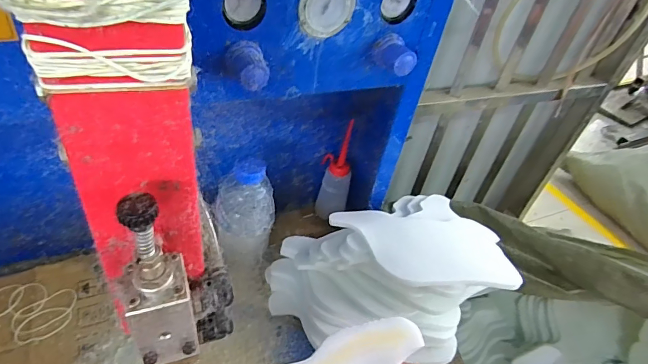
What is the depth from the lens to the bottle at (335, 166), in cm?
67.1
